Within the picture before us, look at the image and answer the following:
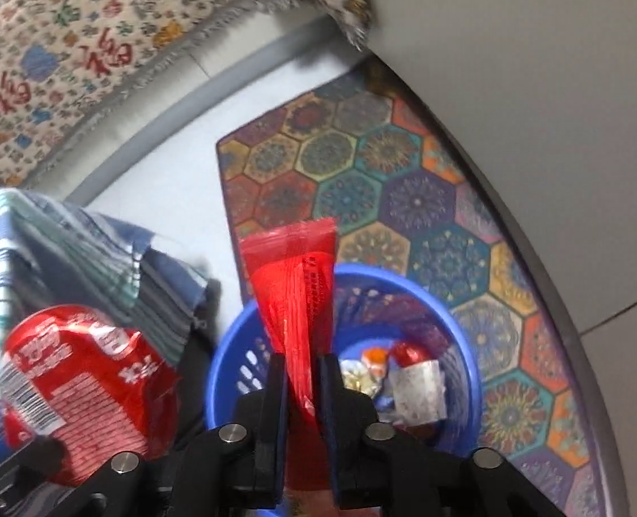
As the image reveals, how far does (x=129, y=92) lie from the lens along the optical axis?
2.324 feet

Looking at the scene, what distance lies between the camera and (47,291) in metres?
0.244

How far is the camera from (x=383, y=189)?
62.4 centimetres

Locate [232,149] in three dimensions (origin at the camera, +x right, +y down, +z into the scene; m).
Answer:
(-0.210, -0.270, 0.811)

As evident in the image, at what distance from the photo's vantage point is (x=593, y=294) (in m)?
0.276

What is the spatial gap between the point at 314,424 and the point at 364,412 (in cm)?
2.3

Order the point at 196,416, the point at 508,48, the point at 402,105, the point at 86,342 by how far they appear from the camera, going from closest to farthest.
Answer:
the point at 86,342
the point at 508,48
the point at 196,416
the point at 402,105

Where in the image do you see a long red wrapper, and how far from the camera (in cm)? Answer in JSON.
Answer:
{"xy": [295, 286], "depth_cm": 12.6}

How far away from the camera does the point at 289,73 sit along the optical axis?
2.800ft

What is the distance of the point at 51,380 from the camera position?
9.0 centimetres

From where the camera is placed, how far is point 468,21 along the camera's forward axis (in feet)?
0.847

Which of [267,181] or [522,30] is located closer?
[522,30]

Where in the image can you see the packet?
(87,382)

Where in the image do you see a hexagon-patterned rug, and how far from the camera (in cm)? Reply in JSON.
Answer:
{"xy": [415, 196], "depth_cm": 59.6}

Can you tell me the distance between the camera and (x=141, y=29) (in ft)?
1.919

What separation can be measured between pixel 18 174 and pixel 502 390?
4.115 feet

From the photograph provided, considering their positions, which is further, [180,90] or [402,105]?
[180,90]

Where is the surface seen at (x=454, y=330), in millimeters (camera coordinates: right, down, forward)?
(108, 56, 258)

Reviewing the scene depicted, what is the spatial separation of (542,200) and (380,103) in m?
0.484

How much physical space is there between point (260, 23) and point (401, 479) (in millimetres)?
927
